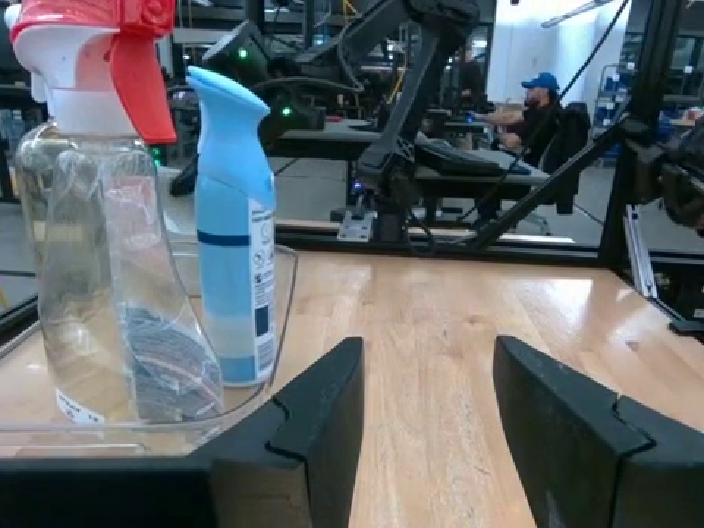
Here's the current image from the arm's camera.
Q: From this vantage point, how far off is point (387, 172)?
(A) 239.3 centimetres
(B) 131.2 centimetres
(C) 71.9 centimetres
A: C
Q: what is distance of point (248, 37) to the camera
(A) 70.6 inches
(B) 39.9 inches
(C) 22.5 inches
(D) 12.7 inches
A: C
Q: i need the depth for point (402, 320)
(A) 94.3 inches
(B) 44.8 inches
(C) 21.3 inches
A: C
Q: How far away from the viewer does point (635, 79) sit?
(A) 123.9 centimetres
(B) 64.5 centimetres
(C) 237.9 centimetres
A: B
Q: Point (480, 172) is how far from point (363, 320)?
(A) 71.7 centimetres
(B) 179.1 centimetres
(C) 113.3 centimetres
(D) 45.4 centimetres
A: A
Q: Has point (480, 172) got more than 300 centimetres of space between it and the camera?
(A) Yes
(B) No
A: B
